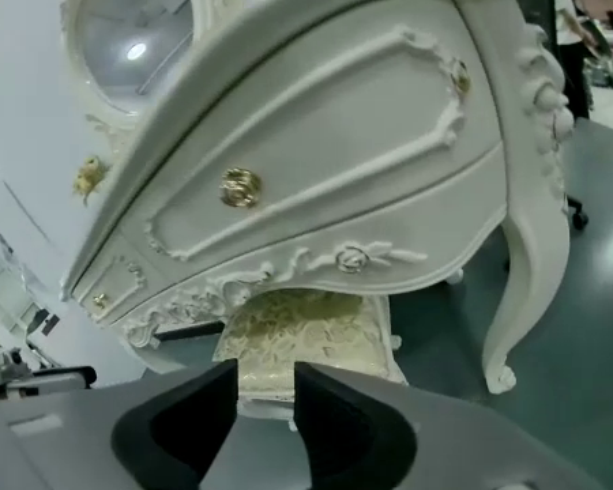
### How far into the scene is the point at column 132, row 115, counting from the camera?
Roughly 427 millimetres from the viewpoint.

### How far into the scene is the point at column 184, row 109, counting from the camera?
Roughly 111 millimetres from the viewpoint.

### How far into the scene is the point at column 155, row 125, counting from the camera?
Roughly 115 millimetres from the viewpoint.

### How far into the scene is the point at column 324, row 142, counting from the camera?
Roughly 125 millimetres from the viewpoint.

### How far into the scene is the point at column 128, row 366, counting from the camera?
Roughly 1044 millimetres from the viewpoint.

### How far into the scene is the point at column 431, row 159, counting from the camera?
Roughly 124 millimetres from the viewpoint.

